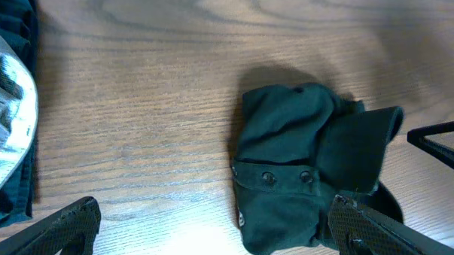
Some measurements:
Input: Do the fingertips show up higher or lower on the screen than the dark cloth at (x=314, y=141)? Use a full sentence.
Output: The fingertips are lower in the picture.
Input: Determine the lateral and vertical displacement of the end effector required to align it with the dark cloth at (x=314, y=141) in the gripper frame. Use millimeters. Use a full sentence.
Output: To center the dark cloth at (x=314, y=141) on the tool axis, the gripper moves 109 mm to the right and 64 mm down.
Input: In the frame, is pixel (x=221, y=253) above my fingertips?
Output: No.
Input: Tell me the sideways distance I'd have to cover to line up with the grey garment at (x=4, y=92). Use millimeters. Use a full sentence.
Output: Measured left/right from the fingertips, the grey garment at (x=4, y=92) sits 159 mm to the left.
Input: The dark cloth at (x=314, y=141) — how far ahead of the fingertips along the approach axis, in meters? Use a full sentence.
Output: The dark cloth at (x=314, y=141) lies ahead of the gripper tips, along the gripper axis, by 0.160 m.
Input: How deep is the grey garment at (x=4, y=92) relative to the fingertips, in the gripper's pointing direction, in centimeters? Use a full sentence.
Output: For the fingertips to be even with the grey garment at (x=4, y=92), the arm must advance 10.4 cm.
